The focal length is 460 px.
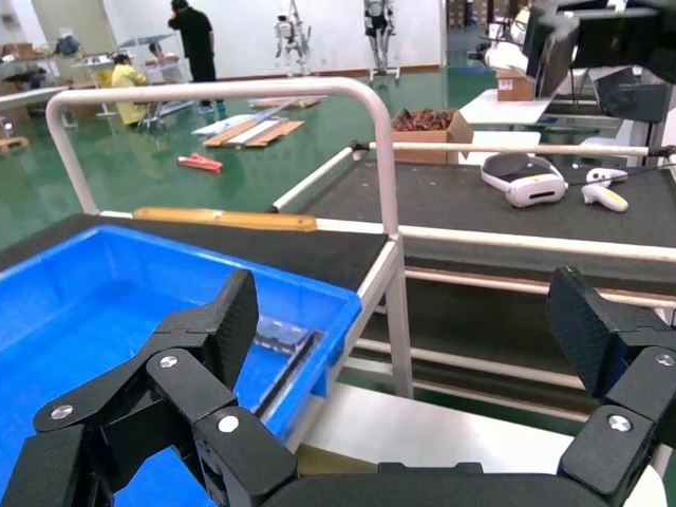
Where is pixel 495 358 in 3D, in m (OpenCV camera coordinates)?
(0.419, 0.279, 1.183)

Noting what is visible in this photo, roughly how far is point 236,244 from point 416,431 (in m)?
0.382

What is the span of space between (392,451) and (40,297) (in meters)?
0.466

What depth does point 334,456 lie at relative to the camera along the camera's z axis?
1.972 ft

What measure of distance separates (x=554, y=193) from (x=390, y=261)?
75.6 centimetres

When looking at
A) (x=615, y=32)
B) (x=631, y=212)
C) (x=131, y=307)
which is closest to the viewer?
(x=615, y=32)

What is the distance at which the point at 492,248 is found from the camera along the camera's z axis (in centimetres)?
100.4

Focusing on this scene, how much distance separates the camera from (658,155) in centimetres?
131.1

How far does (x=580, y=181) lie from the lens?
4.254 feet

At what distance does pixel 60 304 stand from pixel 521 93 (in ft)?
10.163

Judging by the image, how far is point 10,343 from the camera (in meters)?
0.525

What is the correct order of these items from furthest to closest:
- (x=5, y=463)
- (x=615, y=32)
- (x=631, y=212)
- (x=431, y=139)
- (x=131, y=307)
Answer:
1. (x=431, y=139)
2. (x=631, y=212)
3. (x=131, y=307)
4. (x=5, y=463)
5. (x=615, y=32)

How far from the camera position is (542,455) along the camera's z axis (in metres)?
0.573

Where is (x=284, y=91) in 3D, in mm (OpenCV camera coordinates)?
(-72, -224, 644)

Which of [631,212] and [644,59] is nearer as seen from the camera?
[644,59]

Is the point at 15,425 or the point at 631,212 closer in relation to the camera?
the point at 15,425

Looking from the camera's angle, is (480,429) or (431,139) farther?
(431,139)

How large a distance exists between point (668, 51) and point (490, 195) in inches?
44.10

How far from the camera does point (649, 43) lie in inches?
7.99

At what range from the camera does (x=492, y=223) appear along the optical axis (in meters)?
1.139

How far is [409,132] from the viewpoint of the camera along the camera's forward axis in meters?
1.680

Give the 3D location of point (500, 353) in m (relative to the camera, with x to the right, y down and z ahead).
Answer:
(0.436, 0.268, 1.196)

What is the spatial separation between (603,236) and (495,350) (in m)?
0.404
